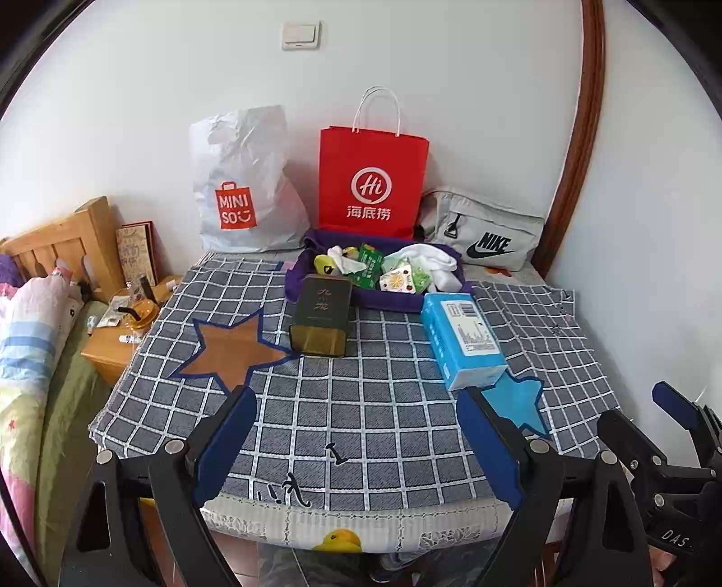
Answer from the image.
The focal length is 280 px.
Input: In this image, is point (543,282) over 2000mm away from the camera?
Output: No.
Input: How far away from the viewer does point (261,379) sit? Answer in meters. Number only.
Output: 0.361
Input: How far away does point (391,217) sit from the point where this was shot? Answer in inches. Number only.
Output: 23.7
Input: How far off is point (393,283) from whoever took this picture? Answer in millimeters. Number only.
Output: 515
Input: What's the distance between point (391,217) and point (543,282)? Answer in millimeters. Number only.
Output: 466
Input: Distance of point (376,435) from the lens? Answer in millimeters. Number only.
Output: 321
